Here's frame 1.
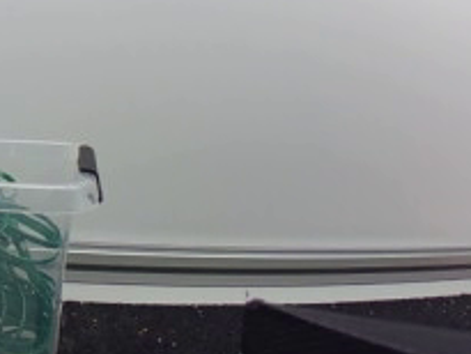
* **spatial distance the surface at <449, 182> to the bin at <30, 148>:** 61 cm
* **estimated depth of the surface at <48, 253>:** 30 cm
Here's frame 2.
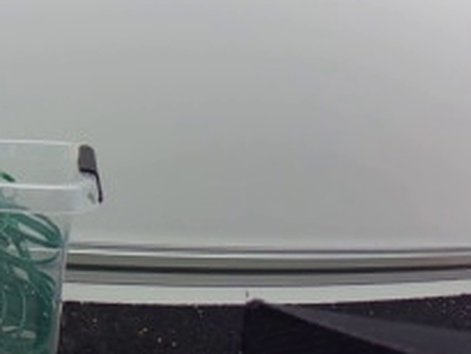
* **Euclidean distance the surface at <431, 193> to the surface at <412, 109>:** 13 cm
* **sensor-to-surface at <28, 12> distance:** 55 cm
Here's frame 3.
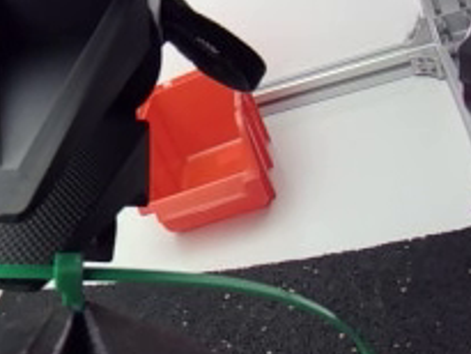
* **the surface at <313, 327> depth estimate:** 41 cm
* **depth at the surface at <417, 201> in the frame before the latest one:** 75 cm
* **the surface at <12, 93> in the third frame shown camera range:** 11 cm
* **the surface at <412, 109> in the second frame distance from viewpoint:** 72 cm
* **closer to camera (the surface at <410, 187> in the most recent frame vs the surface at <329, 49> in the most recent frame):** the surface at <410, 187> in the most recent frame
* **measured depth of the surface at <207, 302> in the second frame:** 59 cm
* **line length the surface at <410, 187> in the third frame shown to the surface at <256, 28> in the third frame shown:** 37 cm
